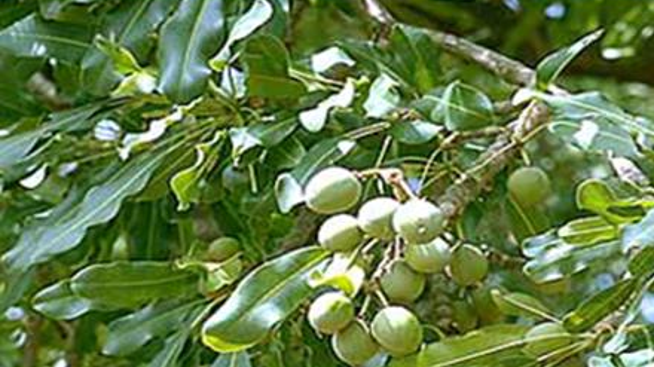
For the fruit cluster, the width is 0.11 m.
A grasp on the green fruit at column 332, row 190 requires a jaw opening of about 0.03 m.
